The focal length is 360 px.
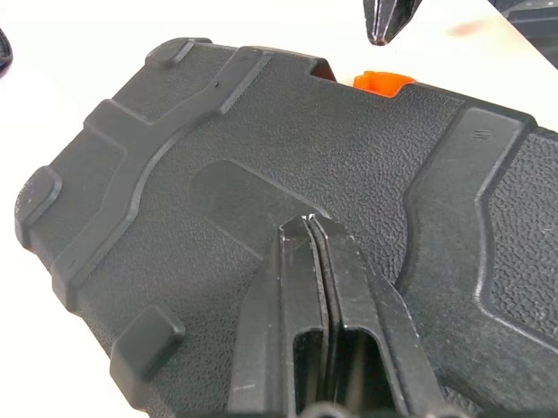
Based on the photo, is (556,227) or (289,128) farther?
(289,128)

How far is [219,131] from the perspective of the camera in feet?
0.485

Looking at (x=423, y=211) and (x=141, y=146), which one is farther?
(x=141, y=146)

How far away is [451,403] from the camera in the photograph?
7.7 centimetres

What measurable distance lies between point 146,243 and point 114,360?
1.60 inches

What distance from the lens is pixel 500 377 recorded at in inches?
3.09

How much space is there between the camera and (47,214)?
0.523 feet

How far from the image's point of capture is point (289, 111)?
0.465 feet

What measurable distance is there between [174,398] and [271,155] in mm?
85

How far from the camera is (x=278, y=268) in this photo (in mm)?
69

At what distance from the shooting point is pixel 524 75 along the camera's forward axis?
17.6cm

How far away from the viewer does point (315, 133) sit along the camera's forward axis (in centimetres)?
13.1

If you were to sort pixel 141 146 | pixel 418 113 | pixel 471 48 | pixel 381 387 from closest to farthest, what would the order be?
pixel 381 387 → pixel 418 113 → pixel 141 146 → pixel 471 48

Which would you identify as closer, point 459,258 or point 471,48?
point 459,258

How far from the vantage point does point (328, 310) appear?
0.062 m

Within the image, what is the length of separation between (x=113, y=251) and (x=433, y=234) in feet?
0.368

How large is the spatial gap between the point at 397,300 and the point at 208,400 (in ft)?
0.207

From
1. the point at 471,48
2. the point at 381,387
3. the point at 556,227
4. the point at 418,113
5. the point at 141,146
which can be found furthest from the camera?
the point at 471,48

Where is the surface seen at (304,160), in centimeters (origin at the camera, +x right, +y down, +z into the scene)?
(0.9, -1.7, 12.5)

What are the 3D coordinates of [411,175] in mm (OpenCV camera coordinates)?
(42, -11, 111)

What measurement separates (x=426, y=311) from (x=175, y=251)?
0.269 feet

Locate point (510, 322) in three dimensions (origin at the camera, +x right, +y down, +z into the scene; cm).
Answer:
(5.7, 2.8, 8.6)

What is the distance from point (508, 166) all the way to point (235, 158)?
0.301ft
